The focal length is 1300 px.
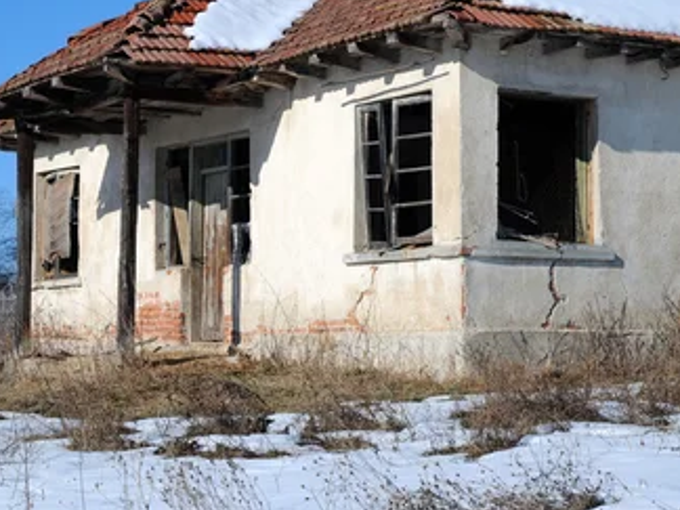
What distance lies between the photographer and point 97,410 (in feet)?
30.1

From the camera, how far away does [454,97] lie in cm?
1192

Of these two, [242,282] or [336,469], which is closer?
[336,469]

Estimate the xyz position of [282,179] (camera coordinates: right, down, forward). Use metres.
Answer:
(-0.62, -0.81, 14.00)

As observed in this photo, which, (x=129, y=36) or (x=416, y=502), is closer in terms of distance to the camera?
(x=416, y=502)

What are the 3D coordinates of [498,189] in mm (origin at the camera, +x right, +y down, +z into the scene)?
(1564, -643, 12894)

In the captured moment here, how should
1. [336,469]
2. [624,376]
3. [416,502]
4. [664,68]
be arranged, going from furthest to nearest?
[664,68], [624,376], [336,469], [416,502]

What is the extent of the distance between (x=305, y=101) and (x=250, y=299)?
92.3 inches

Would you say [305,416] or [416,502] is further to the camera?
[305,416]

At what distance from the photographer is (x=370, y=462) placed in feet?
23.2

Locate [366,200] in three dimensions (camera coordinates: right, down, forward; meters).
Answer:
(0.26, -0.55, 13.02)

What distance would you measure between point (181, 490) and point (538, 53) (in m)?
7.49

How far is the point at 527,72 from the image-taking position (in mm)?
12282

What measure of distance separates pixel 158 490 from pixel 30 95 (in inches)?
349

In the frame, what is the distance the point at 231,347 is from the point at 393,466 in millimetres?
7724

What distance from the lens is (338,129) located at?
13190 millimetres

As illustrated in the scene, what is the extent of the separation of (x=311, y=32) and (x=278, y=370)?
350cm

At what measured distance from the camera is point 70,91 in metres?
14.5

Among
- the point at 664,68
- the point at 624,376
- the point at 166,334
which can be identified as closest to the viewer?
the point at 624,376

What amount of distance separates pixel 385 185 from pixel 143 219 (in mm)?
4416

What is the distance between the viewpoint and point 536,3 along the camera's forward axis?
1208cm

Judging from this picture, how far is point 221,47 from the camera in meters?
13.7

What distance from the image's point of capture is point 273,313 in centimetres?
1405
